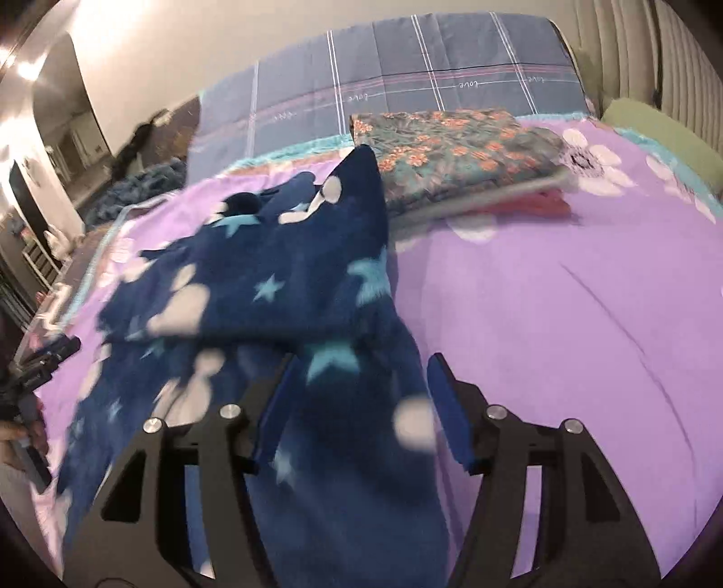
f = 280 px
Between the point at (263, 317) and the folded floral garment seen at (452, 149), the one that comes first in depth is the point at (263, 317).
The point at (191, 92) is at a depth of 88.1 centimetres.
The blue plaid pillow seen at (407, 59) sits 67.8 centimetres from the camera.
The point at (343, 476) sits 10.9 centimetres from the camera.
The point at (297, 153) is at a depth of 73.3 centimetres.
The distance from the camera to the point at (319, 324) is 18.3 centimetres.
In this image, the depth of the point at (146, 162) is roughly 95.6 centimetres.
